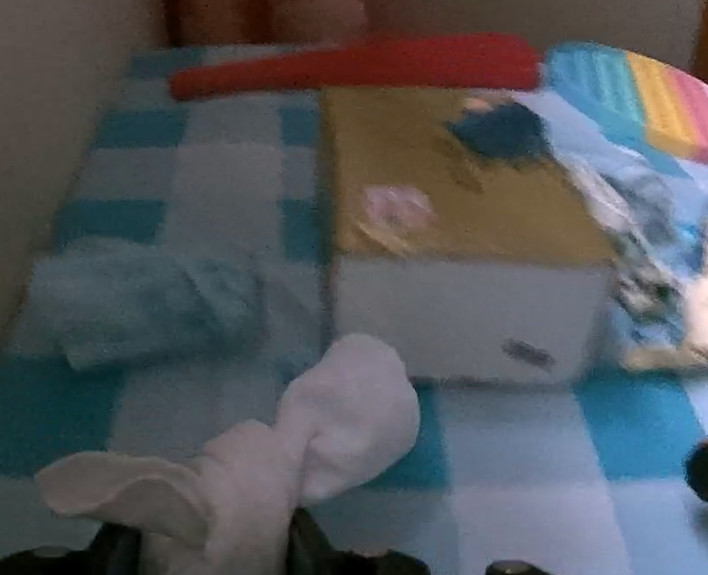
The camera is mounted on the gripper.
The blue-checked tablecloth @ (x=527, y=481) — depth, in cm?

20.4 centimetres

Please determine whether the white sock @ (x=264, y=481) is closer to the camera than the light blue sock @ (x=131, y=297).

yes

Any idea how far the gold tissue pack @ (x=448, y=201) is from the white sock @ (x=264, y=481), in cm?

11.8 centimetres

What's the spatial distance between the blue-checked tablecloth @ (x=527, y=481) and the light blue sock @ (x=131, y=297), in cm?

14.6 centimetres

